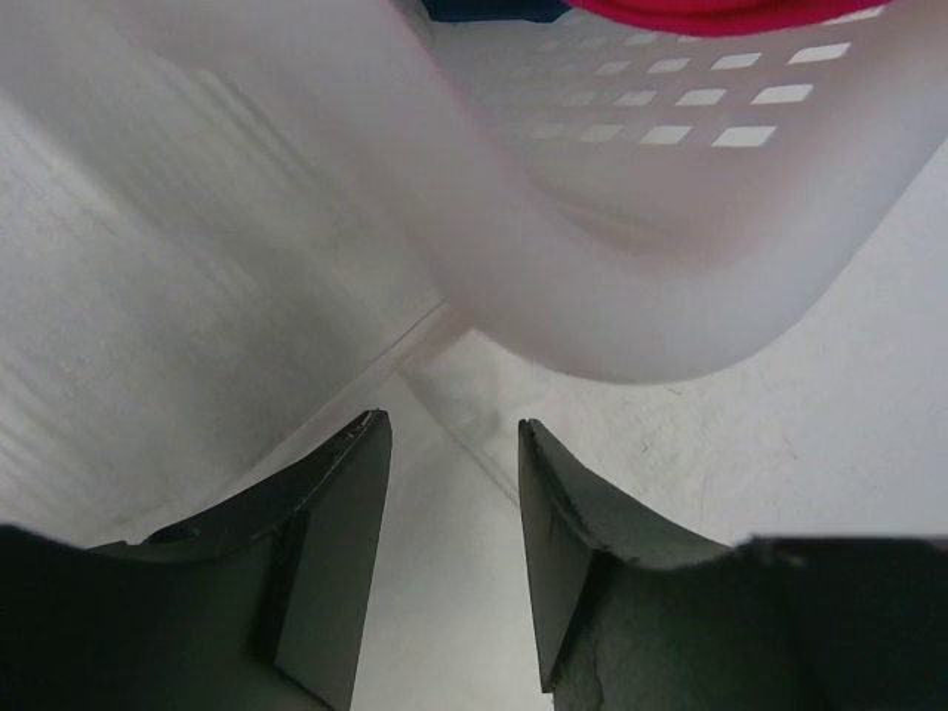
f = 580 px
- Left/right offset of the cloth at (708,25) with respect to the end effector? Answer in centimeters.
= right 3.7
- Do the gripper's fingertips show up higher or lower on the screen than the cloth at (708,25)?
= lower
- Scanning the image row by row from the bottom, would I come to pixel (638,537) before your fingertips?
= yes
